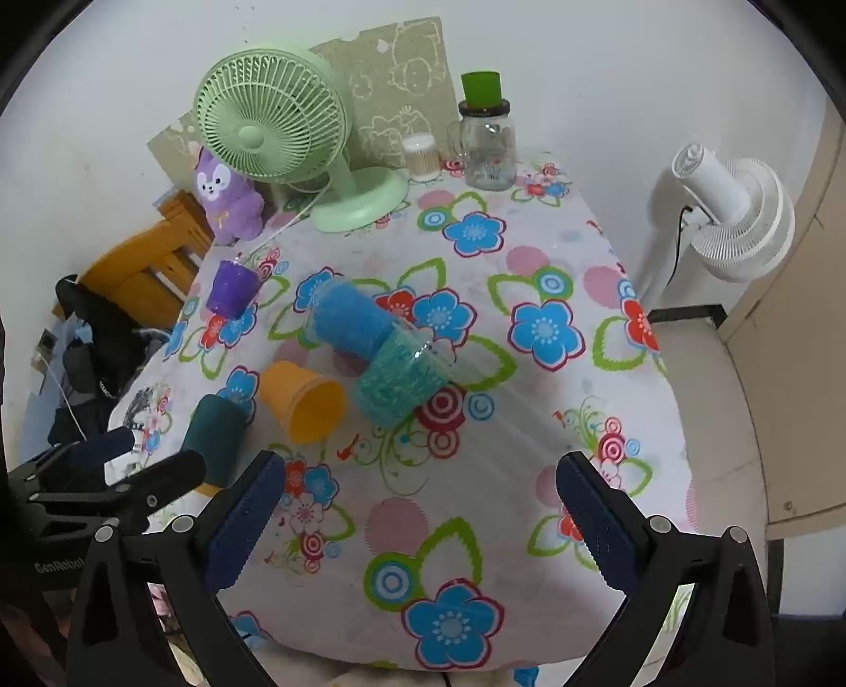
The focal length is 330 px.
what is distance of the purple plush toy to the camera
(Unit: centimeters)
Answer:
46.1
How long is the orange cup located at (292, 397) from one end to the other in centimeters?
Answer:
8.9
